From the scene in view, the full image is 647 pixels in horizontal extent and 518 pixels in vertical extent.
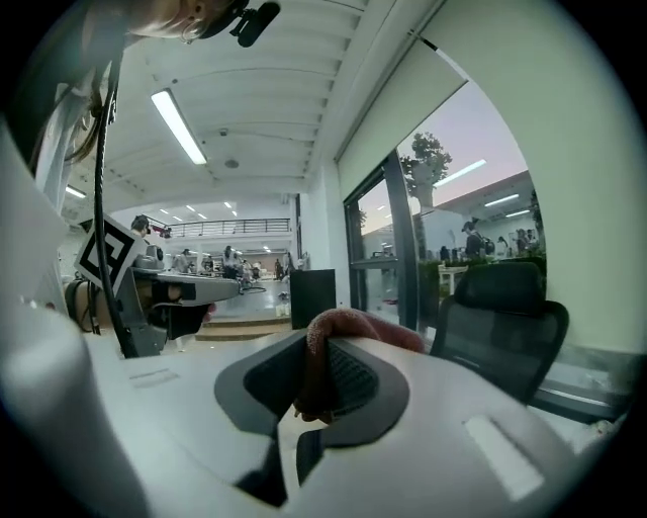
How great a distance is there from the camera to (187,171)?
7.004 feet

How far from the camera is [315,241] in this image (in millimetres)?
2622

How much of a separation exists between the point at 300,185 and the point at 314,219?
1035mm

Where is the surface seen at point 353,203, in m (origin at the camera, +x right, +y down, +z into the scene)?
(0.434, -0.634, 1.904)

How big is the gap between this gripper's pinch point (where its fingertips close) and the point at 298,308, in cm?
119.6

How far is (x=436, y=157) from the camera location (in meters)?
0.70

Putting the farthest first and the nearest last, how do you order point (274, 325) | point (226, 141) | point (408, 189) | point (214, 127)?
1. point (274, 325)
2. point (226, 141)
3. point (214, 127)
4. point (408, 189)

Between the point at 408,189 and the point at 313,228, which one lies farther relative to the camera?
the point at 313,228

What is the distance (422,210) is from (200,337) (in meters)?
3.21

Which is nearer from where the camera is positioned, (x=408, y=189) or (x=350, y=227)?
(x=408, y=189)

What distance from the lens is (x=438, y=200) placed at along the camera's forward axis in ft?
2.52

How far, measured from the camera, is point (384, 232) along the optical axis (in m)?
1.37

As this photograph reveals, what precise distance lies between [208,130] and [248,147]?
66.1 centimetres

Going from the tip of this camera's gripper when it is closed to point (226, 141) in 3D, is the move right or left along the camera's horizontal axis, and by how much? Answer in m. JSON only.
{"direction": "left", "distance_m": 1.381}

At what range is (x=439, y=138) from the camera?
63.4 centimetres

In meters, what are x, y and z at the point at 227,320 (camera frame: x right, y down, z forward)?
(-1.620, 1.193, 2.313)

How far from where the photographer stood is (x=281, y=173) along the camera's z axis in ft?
9.42

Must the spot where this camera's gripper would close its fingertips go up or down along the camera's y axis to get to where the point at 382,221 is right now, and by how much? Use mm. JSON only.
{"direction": "up", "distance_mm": 357}

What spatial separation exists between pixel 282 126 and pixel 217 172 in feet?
5.41

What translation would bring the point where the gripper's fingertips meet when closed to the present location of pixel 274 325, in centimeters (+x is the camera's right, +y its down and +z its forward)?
(-78.2, 120.8, 232.5)

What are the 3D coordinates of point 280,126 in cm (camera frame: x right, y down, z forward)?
(-54.6, -174.2, 172.3)

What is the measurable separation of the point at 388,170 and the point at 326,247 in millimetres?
1241

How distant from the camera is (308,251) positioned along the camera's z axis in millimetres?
3248

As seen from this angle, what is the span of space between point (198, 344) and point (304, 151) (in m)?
3.57

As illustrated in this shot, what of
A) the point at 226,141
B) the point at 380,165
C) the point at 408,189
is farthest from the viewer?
the point at 226,141

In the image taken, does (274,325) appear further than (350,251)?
Yes

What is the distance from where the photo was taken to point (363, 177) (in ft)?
4.85
